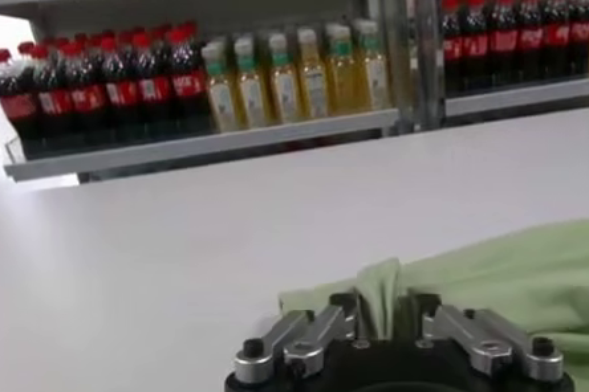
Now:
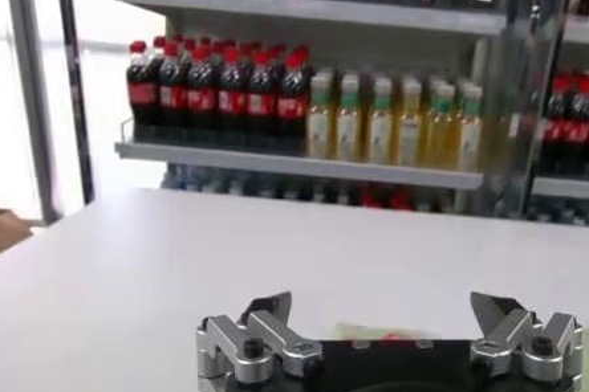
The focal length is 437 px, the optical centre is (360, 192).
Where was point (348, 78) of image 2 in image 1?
[240, 42]
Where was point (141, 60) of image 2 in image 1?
[7, 70]
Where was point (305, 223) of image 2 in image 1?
[209, 184]
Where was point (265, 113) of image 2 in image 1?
[162, 96]
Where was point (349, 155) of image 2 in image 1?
[261, 120]
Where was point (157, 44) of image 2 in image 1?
[23, 50]
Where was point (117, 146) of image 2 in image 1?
[7, 169]
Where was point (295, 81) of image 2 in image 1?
[185, 57]
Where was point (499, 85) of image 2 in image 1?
[394, 17]
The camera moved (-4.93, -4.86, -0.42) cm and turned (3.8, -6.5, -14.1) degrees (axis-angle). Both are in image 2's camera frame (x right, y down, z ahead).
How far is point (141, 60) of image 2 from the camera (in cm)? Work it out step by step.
In image 1: (7, 70)
Lens distortion: too large to triangulate
Depth ~ 102.8 cm
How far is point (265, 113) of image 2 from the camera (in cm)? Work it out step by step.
In image 1: (162, 96)
Lens distortion: small
Corrected for the turn = (162, 96) rotated by (-3.8, 6.5, 14.1) degrees = (245, 92)
Shift in y = 92 - 113 = -21 px
Pixels from centre = 92 - 192 = -100 px
Depth = (focal length * move down - pixels from centre * move ahead) / shift = (437 * (-4.86) - (-100) * (-0.42)) / (-21) = (-2123.82 - 42) / (-21) = -2165.82 / (-21) = 103.1 cm
